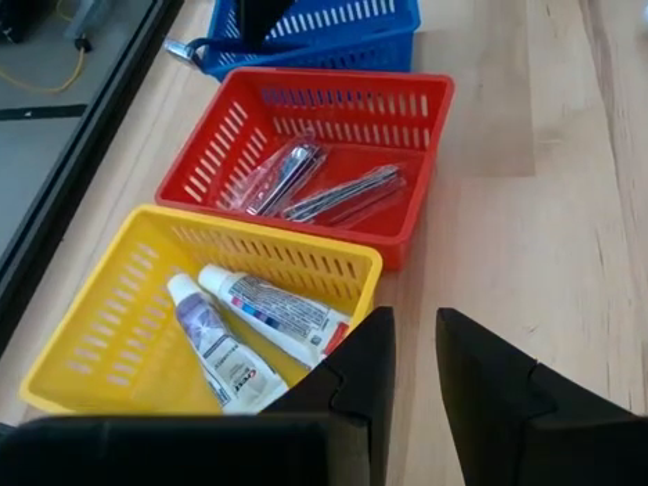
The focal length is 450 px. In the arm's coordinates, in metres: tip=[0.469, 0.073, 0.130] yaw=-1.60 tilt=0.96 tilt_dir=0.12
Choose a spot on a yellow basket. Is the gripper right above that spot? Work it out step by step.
Yellow basket: at (115, 366)
Spot straight below the gripper: (454, 441)
Gap right in the picture ≈ -0.182 m
Gap up in the picture ≈ 0.041 m
Picture right, in the arm's axes = (cos(yaw), sin(yaw)) = (cos(-1.60), sin(-1.60)) = (-0.029, -1.000)
Picture up, in the arm's axes = (-sin(yaw), cos(yaw)) = (1.000, -0.029)
Move = gap right * picture right + gap up * picture up = -0.182 * (-0.029, -1.000) + 0.041 * (1.000, -0.029) = (0.046, 0.181) m
New position = tip + move = (0.469, 0.073) + (0.046, 0.181) = (0.515, 0.254) m
Distance to move = sqrt(0.046^2 + 0.181^2) = 0.187 m
Lined up (within 0.02 m)? 0.187 >= 0.02, so no
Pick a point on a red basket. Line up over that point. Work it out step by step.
Red basket: at (374, 112)
Spot straight below the gripper: (454, 441)
Gap right in the picture ≈ -0.031 m
Gap up in the picture ≈ 0.189 m
Picture right, in the arm's axes = (cos(yaw), sin(yaw)) = (cos(-1.60), sin(-1.60)) = (-0.029, -1.000)
Picture up, in the arm's axes = (-sin(yaw), cos(yaw)) = (1.000, -0.029)
Move = gap right * picture right + gap up * picture up = -0.031 * (-0.029, -1.000) + 0.189 * (1.000, -0.029) = (0.190, 0.026) m
New position = tip + move = (0.469, 0.073) + (0.190, 0.026) = (0.659, 0.099) m
Distance to move = sqrt(0.190^2 + 0.026^2) = 0.192 m
Already lined up (within 0.02 m)? 0.192 >= 0.02, so no
